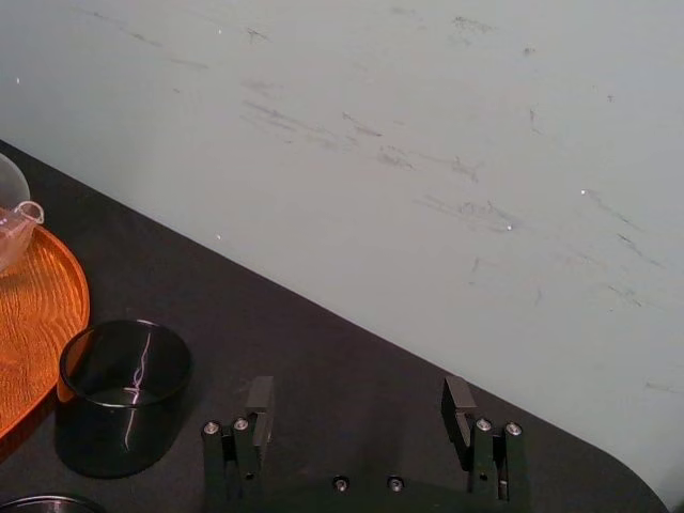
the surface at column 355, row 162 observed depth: 39.4 centimetres
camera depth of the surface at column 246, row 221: 44.7 centimetres
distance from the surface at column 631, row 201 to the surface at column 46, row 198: 55.6 centimetres
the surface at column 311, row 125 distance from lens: 39.4 centimetres
